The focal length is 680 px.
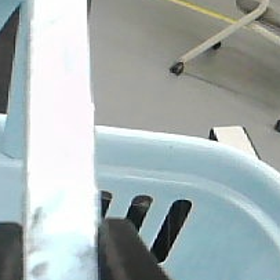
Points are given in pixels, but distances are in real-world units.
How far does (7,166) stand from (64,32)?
5.16 inches

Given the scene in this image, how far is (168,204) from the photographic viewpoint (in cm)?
27.9

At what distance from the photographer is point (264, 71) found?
3.684m

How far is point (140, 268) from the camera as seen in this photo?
3.89 inches

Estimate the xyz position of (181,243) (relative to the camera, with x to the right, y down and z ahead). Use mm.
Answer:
(16, 41, 281)

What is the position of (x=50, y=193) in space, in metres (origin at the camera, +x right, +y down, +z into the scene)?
(-0.015, 0.009, 0.113)

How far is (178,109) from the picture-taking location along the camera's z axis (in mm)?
2994

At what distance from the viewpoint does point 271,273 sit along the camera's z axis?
251 mm

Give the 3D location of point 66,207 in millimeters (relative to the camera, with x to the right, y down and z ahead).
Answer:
(-12, 11, 112)

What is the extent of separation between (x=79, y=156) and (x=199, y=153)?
139 mm

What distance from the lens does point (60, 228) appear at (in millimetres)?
109

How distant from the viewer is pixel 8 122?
0.259 metres

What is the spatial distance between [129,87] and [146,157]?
2749 millimetres

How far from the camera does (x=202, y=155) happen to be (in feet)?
0.840

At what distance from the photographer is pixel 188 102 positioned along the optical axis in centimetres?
307.7
